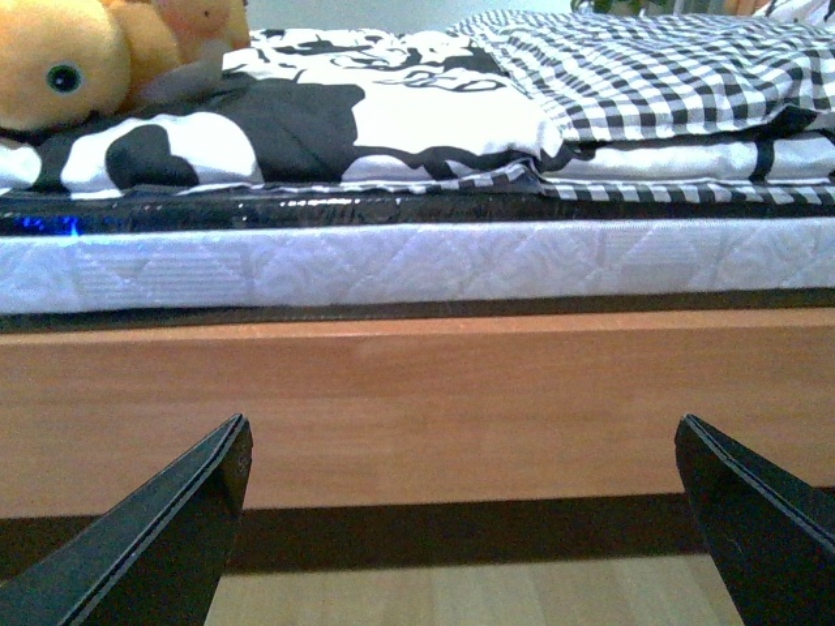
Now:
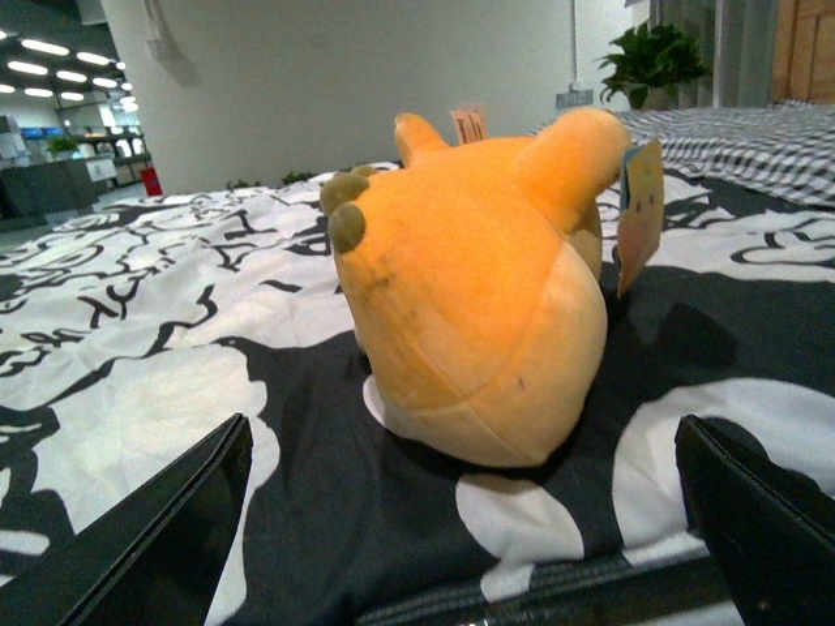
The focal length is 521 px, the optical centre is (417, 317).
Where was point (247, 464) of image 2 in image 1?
on the gripper
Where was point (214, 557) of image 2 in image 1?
on the gripper
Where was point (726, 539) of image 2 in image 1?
on the gripper
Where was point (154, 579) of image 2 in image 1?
on the gripper
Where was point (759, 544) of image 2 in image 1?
on the gripper
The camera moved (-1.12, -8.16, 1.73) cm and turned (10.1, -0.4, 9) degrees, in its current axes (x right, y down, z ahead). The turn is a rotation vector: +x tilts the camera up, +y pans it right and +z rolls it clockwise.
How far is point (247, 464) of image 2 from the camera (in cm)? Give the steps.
Same point in image 1: it moves with the camera, so can't triangulate
Depth ≈ 10.0 cm
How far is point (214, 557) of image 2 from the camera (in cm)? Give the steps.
Same point in image 1: it moves with the camera, so can't triangulate
Depth ≈ 8.5 cm
